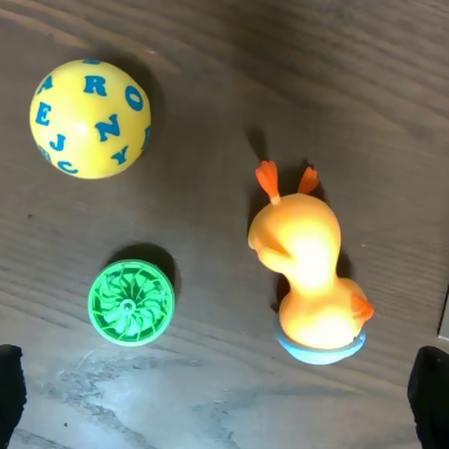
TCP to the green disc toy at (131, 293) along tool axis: 13 centimetres.
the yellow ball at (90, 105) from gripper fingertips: 15 centimetres.
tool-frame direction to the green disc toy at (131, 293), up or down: Down.
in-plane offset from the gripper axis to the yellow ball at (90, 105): 6 centimetres left; 4 centimetres up.
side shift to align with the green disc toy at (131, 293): 5 centimetres left.
